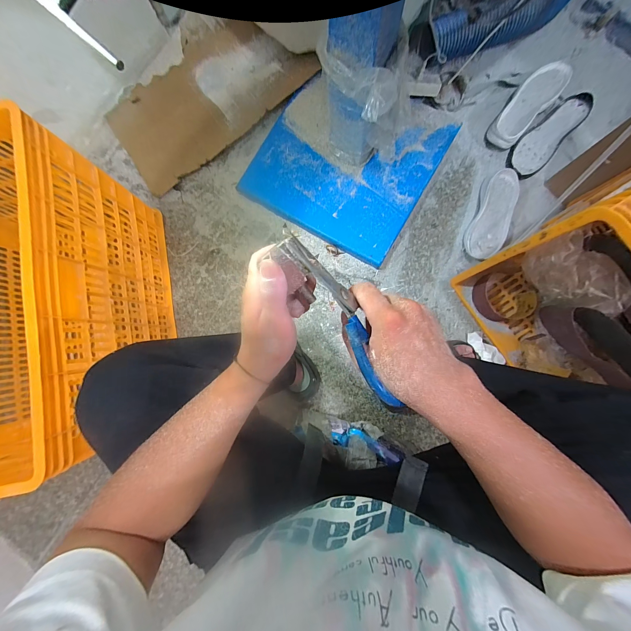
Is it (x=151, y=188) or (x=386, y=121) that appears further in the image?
(x=151, y=188)

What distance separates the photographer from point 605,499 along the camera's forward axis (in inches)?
9.20

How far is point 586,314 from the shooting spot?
2.213 ft

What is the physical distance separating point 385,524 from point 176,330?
2.597ft

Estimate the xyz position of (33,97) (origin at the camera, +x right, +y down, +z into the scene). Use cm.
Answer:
(-78.0, -60.3, 74.5)

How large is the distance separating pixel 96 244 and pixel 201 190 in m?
0.392

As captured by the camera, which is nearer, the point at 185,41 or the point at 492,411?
the point at 492,411

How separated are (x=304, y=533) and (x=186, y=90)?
1218 millimetres

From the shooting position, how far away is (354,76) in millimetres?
526

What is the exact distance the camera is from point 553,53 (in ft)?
2.642

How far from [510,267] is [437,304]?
0.683 feet

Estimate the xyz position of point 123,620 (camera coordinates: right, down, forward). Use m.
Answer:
(-0.129, 0.206, 0.182)

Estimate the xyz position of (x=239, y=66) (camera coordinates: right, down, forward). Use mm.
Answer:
(-247, -813, 881)

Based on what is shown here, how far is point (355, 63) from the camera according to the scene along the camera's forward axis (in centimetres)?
51.2

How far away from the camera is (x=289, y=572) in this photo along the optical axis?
0.204 metres

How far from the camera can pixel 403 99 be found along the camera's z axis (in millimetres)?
564

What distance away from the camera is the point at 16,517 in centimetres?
83.3

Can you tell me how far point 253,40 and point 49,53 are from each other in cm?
57.1

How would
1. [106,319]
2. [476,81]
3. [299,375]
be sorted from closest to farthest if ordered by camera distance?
[106,319] → [299,375] → [476,81]

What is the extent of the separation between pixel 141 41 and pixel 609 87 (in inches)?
56.34

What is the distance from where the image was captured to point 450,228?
81.4 centimetres

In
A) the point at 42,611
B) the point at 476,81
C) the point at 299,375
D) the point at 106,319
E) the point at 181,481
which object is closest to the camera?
the point at 42,611
